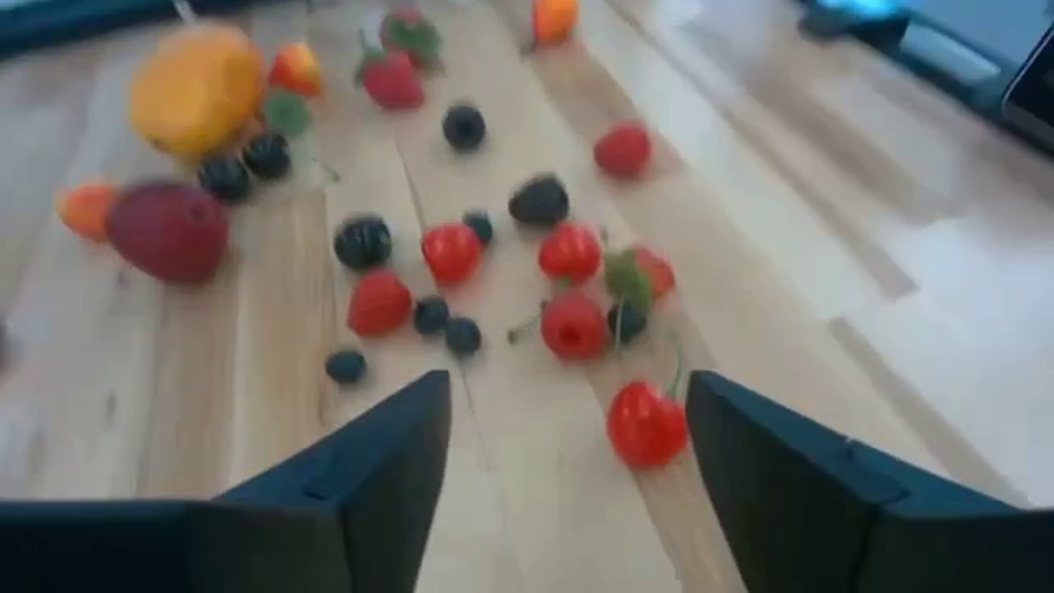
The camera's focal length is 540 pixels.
1. Let's figure out how wide the small red berry at pixel (382, 302) is.
2.6 cm
2. Before I do anything, I need to know how wide the red cherry at pixel (452, 247) is.
2.3 cm
3. Along the viewing direction, how far away is the red cherry at pixel (452, 247)?
21.8 cm
